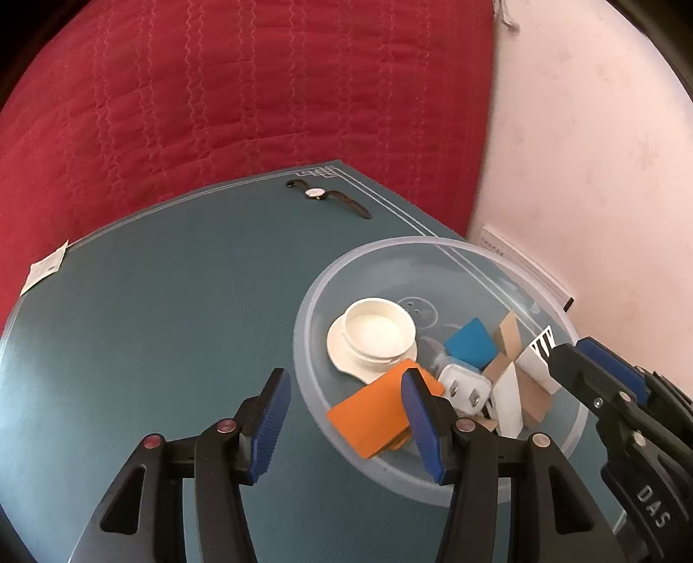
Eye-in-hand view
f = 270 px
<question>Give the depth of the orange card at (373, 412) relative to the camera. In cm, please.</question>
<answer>12.2 cm</answer>
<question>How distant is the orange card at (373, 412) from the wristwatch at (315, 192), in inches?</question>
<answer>13.8 in</answer>
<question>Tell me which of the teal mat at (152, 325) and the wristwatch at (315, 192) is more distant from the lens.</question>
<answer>The wristwatch</answer>
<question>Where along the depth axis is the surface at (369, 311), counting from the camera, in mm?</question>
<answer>189 mm</answer>
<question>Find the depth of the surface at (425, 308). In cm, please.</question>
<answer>22.6 cm</answer>
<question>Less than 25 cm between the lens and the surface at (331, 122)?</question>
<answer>No</answer>
